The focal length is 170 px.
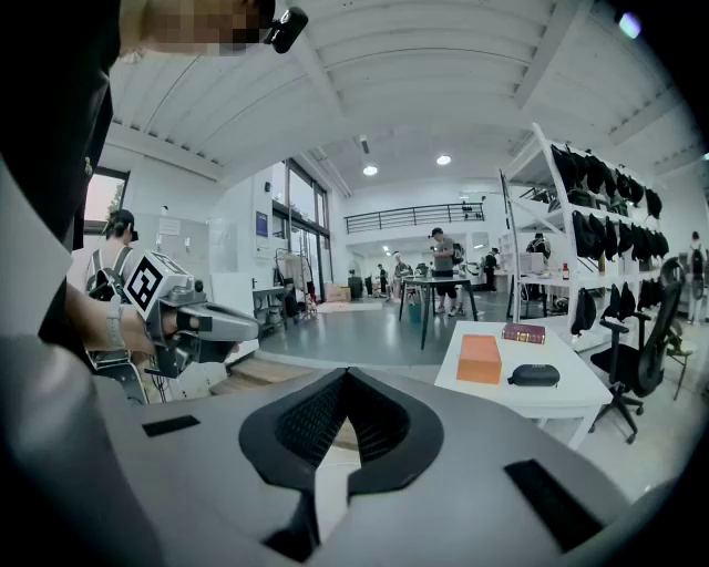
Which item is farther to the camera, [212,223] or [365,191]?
[365,191]

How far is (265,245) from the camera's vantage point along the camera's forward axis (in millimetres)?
2846

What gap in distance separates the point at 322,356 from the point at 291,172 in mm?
4848

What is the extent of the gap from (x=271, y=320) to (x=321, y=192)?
5.223m

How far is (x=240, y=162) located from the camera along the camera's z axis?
170.6 centimetres

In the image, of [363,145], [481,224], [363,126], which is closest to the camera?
[363,126]

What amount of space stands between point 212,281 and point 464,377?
7.140ft

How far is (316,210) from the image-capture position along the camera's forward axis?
17.970 ft

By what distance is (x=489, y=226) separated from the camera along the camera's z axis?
4.665 m

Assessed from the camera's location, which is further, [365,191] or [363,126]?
[365,191]

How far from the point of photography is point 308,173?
4.968m

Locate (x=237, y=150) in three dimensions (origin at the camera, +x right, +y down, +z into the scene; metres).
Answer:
(-1.478, -1.698, 1.575)

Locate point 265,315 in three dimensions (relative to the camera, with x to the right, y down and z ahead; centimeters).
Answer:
(-148.6, 57.4, 265.5)

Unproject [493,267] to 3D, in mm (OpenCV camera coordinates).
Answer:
(4416, -442, 4336)

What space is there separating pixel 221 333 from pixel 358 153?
640.3cm

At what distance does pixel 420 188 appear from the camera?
217.42 inches

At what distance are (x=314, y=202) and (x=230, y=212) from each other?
12.406 ft

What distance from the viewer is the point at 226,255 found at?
197.9 cm

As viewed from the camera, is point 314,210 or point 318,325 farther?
point 314,210

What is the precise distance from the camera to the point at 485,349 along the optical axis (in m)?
0.496

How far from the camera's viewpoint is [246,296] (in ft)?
6.353

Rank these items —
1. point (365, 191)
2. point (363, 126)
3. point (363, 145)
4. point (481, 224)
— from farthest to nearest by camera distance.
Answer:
point (365, 191) > point (481, 224) > point (363, 145) > point (363, 126)

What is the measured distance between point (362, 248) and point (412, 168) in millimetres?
3543
